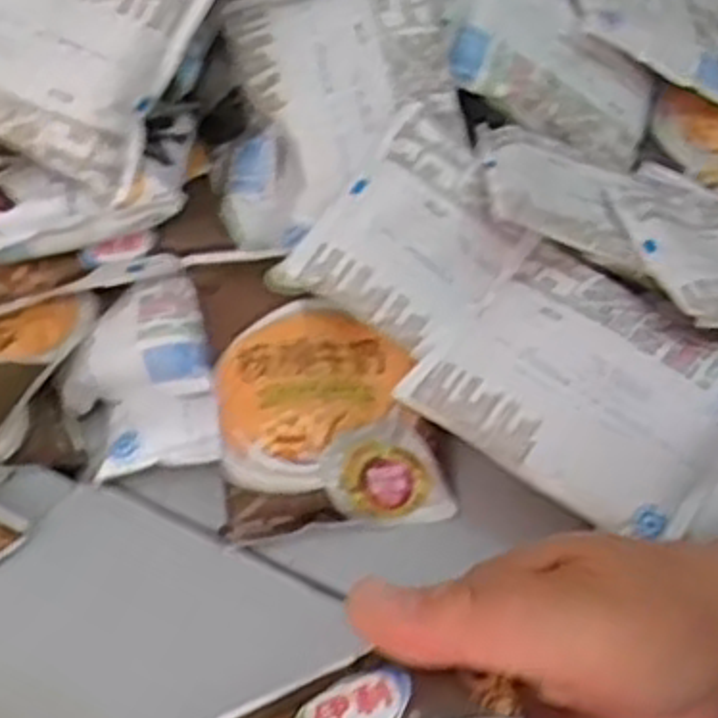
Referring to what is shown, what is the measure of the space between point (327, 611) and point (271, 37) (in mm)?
251

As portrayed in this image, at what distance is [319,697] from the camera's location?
0.981 ft

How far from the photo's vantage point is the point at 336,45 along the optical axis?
527 mm

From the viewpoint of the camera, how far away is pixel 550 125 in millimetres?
562

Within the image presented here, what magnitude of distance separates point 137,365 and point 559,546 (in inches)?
10.56

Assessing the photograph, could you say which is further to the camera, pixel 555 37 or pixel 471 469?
pixel 555 37

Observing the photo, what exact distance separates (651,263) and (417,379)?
4.25 inches

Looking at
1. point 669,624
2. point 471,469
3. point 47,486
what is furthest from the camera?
point 47,486

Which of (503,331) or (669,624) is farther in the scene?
(503,331)

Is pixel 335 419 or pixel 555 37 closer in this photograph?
pixel 335 419

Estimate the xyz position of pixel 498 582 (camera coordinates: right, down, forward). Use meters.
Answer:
(0.037, 0.059, 0.309)

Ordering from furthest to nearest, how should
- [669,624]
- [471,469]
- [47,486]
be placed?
[47,486]
[471,469]
[669,624]

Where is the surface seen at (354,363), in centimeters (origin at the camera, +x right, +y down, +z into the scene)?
(-0.1, 0.2, 51.1)

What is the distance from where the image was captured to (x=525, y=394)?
47.1 cm

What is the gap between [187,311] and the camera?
52.9 centimetres

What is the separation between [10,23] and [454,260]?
20.3 centimetres

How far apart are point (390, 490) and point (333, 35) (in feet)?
0.661

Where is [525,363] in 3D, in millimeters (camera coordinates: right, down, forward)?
(68, 2, 475)

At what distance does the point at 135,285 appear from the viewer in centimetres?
54.3

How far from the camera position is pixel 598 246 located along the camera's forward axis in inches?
19.18

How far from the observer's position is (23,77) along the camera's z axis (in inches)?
19.41

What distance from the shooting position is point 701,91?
597 millimetres

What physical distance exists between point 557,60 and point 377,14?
3.90 inches
